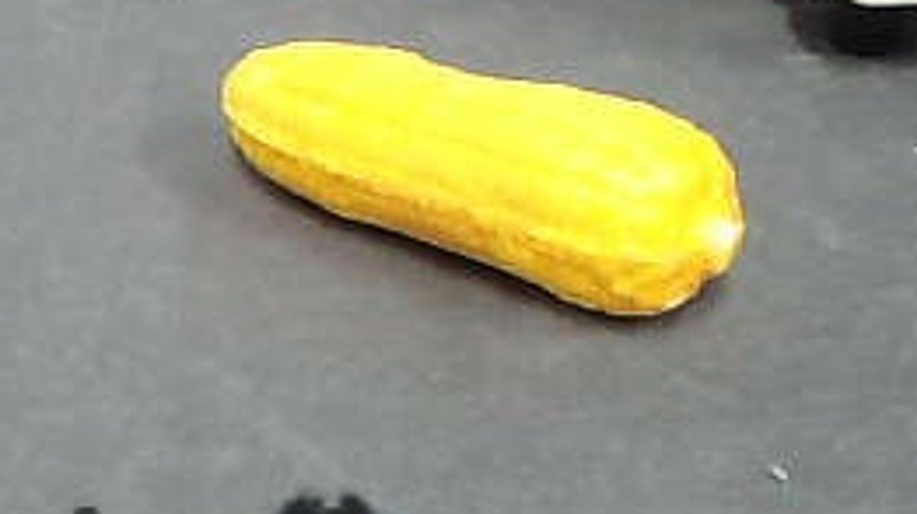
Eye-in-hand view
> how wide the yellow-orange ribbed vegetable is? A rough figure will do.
Around 40 millimetres
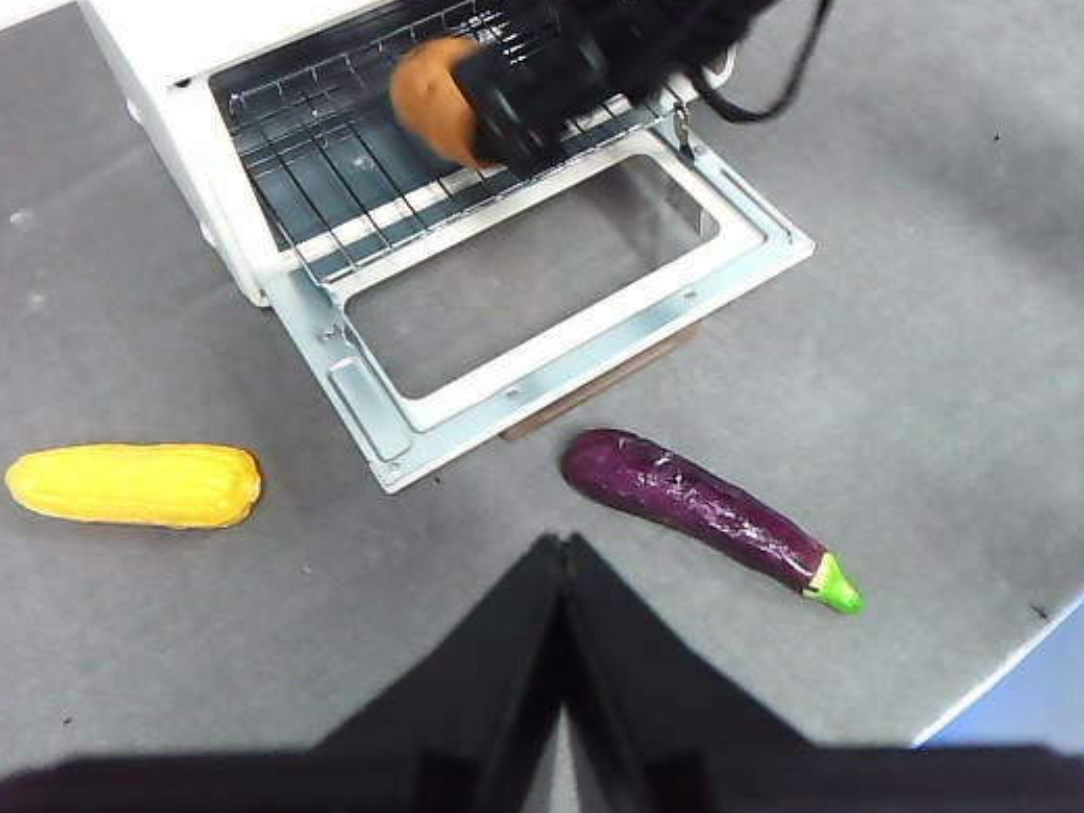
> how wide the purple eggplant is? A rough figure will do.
Around 34 millimetres
